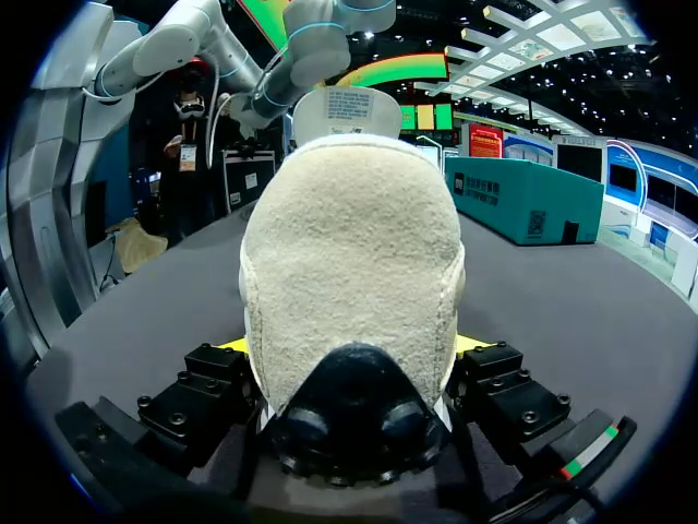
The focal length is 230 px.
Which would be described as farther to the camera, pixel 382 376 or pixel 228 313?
pixel 228 313

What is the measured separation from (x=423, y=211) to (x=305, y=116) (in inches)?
4.94

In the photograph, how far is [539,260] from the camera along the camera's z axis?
0.852ft

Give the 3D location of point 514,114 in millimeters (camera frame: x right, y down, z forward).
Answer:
(5459, -4652, 5427)

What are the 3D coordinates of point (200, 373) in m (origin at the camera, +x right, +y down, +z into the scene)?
(-0.055, 0.044, 0.060)

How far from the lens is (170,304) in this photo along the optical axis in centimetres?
18.0

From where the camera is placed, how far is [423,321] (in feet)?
0.190

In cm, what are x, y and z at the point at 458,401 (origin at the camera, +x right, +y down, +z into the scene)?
(4.1, 5.9, 7.0)

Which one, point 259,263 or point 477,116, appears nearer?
point 259,263

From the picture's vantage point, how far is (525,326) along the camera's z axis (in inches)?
5.74

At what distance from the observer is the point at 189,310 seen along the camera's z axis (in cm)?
17.4

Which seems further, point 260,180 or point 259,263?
point 260,180

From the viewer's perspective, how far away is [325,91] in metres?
0.132

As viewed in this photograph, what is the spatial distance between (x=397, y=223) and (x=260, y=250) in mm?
38

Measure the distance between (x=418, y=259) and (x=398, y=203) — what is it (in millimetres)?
16

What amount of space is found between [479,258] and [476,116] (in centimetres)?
805.2

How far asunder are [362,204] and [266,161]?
278.5 centimetres

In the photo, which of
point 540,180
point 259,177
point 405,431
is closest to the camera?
point 405,431

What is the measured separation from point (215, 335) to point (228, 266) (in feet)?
0.440

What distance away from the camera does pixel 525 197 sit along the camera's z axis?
29.0cm

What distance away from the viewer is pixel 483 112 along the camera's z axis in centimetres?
573.5

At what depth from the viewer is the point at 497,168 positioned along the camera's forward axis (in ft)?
1.155

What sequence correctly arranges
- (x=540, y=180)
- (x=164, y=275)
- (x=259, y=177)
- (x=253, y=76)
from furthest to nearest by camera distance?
(x=259, y=177)
(x=253, y=76)
(x=540, y=180)
(x=164, y=275)
